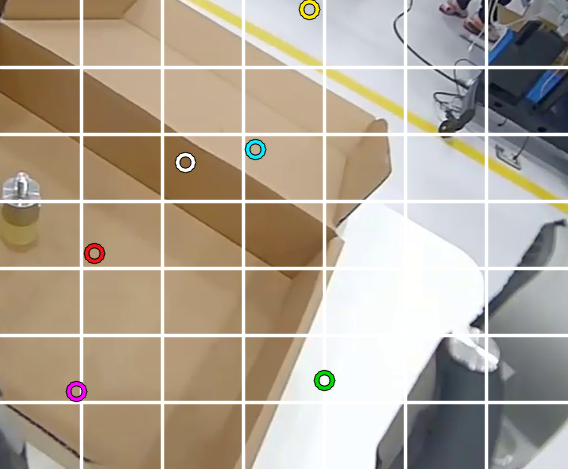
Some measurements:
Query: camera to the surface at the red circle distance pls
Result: 14 inches
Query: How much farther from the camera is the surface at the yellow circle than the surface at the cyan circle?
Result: 72 inches
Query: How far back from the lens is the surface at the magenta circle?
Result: 11 inches
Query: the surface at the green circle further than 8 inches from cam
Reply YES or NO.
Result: YES
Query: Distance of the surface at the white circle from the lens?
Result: 15 inches
